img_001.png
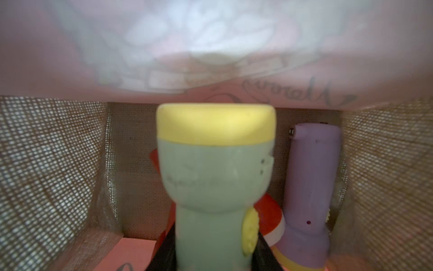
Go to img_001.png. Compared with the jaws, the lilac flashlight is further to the right in the image.
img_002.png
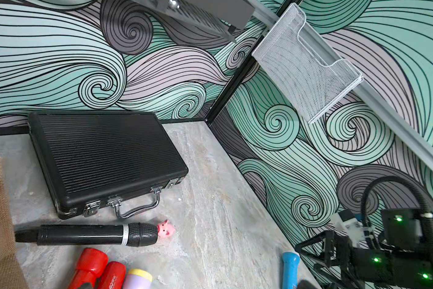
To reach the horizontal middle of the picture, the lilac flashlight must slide right.
